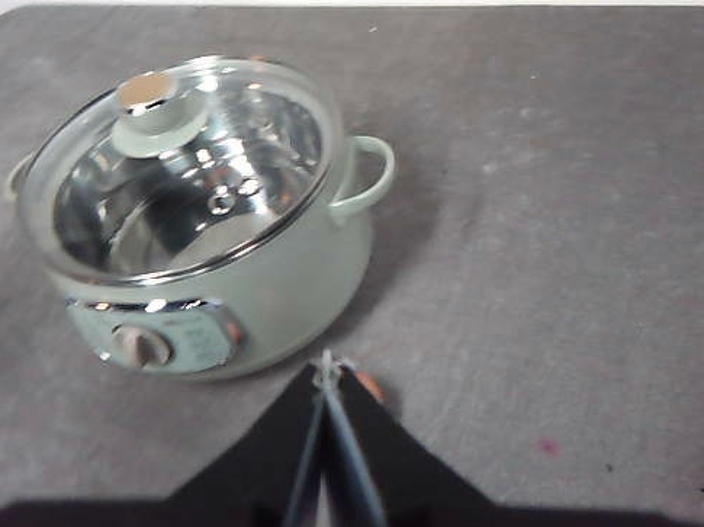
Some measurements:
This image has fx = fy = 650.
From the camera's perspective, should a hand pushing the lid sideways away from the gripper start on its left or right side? right
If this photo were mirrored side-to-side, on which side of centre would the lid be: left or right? right
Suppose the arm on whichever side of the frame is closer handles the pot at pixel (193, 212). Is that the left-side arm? yes
